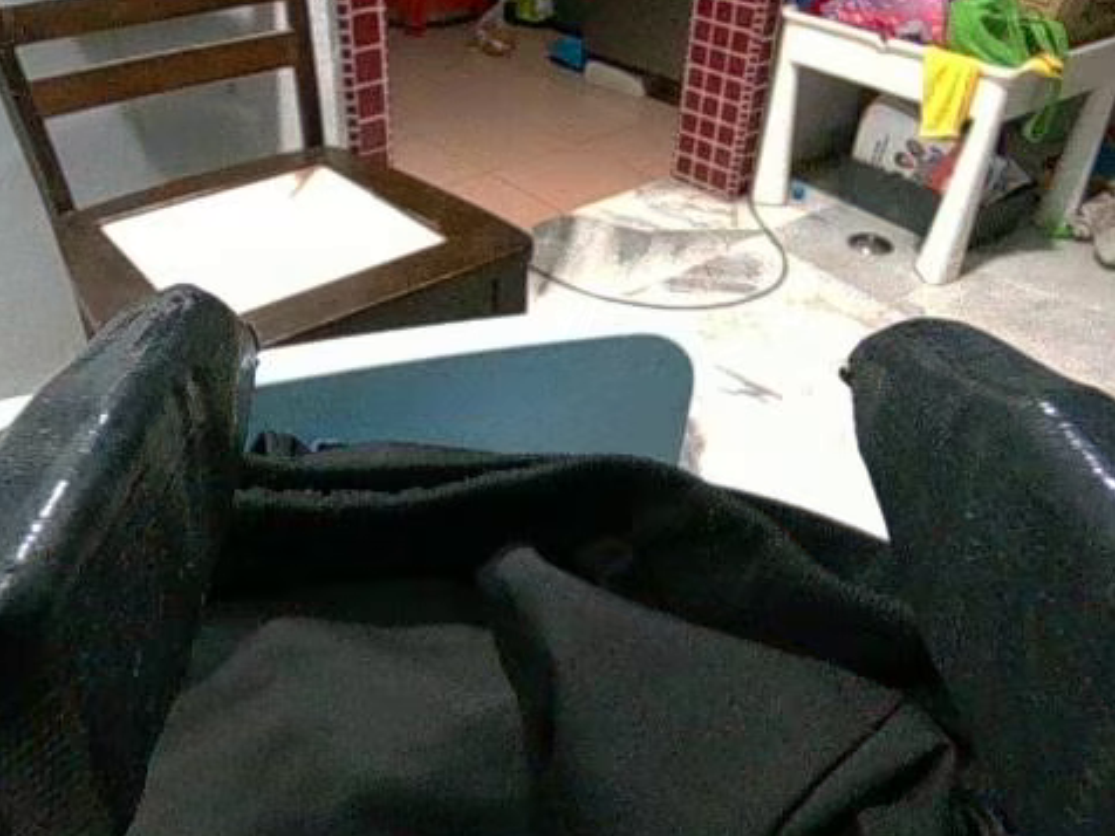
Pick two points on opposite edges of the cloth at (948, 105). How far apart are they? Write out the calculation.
Real span ≈ 13.2 cm
Edge pixels: (947, 136), (952, 51)
Span in pixels = √((952 - 947)² + (136 - 51)²) = 85 px
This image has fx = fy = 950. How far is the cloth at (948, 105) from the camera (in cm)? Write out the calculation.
Depth = focal length · real span / span in pixels = 950 · 13.2 / 85 = 147.5 cm
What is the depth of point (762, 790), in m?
0.189
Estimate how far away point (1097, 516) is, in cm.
6.4
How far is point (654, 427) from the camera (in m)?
0.488
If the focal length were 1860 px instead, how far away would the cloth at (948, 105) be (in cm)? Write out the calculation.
Depth = focal length · real span / span in pixels = 1860 · 13.2 / 85 = 288.8 cm
